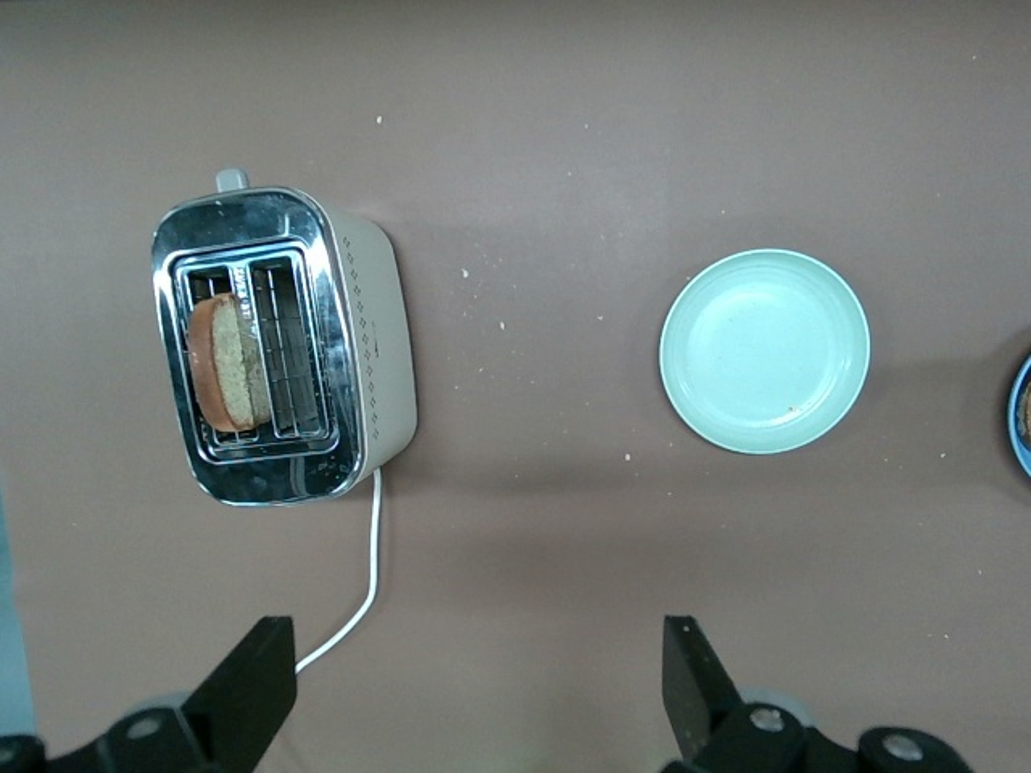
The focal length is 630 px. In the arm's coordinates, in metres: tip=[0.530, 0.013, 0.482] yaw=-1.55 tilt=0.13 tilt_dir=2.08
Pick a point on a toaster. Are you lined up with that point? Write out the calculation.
Toaster: at (284, 347)
Where the gripper would land: (566, 382)
Offset right in the picture ≈ -0.217 m
Offset up in the picture ≈ 0.053 m
Picture right, in the arm's axes = (cos(yaw), sin(yaw)) = (cos(-1.55), sin(-1.55)) = (0.021, -1.000)
Picture up, in the arm's axes = (-sin(yaw), cos(yaw)) = (1.000, 0.021)
Move = offset right * picture right + offset up * picture up = -0.217 * (0.021, -1.000) + 0.053 * (1.000, 0.021) = (0.048, 0.218) m
Goal = tip + move = (0.530, 0.013) + (0.048, 0.218) = (0.578, 0.231) m
Distance to move = sqrt(0.048^2 + 0.218^2) = 0.223 m
Lined up (within 0.02 m)? 0.223 >= 0.02, so no
